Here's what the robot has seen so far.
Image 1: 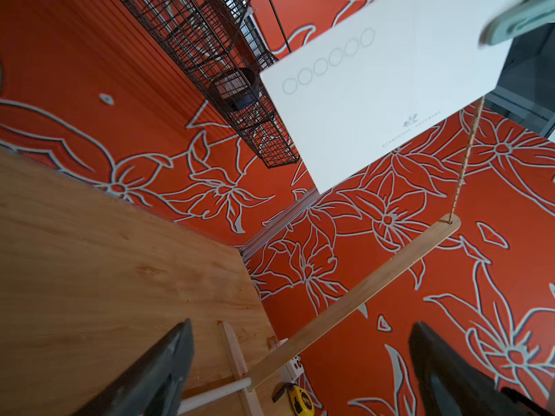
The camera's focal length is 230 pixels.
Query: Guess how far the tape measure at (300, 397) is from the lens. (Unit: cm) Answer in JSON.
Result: {"answer_cm": 51.5}
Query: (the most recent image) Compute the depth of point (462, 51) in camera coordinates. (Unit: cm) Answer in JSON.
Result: {"answer_cm": 12.0}
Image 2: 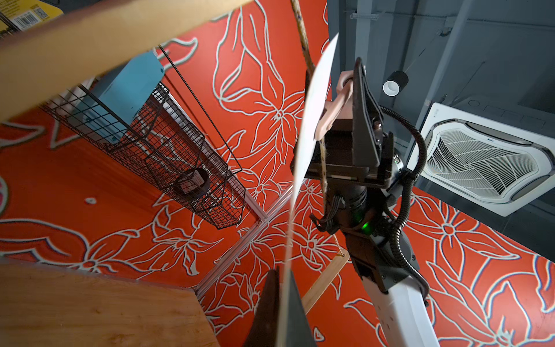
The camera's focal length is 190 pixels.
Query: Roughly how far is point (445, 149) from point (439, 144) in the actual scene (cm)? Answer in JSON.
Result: {"answer_cm": 6.2}
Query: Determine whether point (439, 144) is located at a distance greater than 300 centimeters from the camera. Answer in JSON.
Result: {"answer": false}
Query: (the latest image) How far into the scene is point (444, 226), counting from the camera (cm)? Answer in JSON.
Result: {"answer_cm": 74.0}
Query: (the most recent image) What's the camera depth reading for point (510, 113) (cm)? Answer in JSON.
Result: {"answer_cm": 152.0}
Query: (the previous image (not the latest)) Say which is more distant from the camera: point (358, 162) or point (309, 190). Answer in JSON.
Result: {"answer": "point (309, 190)"}
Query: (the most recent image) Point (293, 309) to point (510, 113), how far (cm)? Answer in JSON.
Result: {"answer_cm": 235.1}
